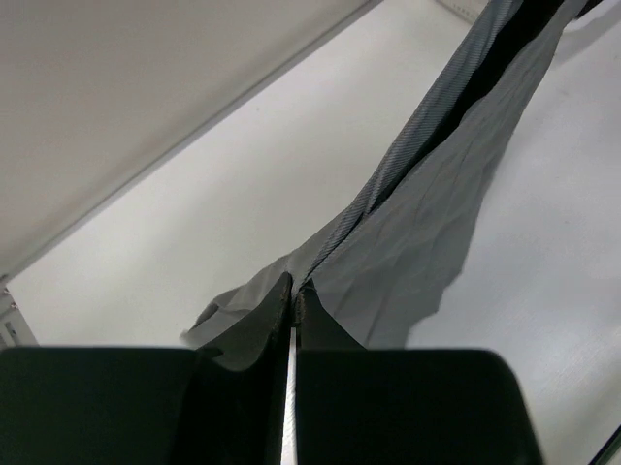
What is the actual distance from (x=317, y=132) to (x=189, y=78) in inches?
8.44

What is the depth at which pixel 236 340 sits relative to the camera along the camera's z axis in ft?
0.27

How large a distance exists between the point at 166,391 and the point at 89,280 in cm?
63.7

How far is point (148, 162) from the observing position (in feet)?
2.08

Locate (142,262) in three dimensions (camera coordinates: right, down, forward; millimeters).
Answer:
(-257, 40, 580)

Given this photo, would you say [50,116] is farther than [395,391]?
Yes

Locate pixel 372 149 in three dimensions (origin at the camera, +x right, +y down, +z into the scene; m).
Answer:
(0.099, -0.140, 0.615)

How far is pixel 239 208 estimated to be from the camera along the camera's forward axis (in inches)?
23.55

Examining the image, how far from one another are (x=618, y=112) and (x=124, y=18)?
2.377 feet

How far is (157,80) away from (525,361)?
0.62m

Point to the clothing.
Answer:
(417, 243)

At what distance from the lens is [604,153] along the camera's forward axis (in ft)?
1.88

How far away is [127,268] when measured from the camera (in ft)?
1.90

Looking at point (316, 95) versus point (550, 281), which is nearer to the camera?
point (550, 281)

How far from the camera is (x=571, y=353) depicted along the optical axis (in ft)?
1.57

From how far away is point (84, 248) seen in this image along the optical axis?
597mm

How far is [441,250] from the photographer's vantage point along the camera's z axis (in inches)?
20.73

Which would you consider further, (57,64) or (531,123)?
(531,123)
